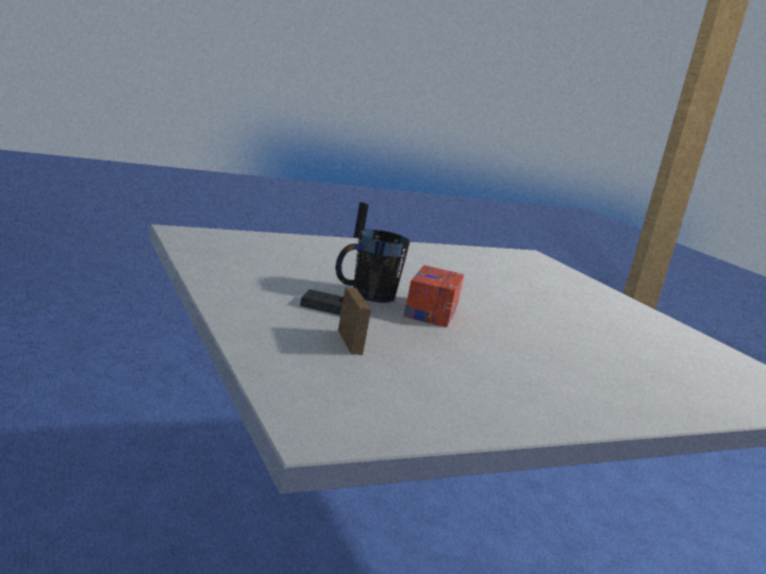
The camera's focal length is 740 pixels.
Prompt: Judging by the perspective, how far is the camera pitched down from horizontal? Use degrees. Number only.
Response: 17

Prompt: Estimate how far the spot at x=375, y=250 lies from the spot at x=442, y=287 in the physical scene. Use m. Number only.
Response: 0.119

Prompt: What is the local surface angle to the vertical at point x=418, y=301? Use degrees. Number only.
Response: 0

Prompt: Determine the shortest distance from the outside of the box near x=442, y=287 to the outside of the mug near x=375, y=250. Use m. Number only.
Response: 0.025

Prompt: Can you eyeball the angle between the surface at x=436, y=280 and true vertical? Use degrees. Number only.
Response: 89

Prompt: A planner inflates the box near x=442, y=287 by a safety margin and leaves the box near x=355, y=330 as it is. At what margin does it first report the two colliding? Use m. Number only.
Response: 0.125

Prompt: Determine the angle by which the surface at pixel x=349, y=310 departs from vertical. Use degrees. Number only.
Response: 0

